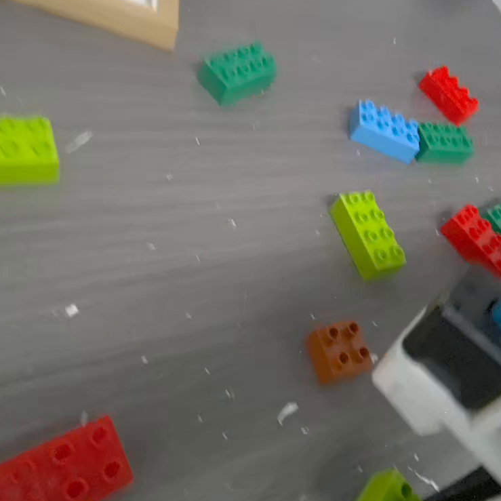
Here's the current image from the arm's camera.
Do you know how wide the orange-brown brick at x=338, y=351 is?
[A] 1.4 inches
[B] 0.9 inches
A
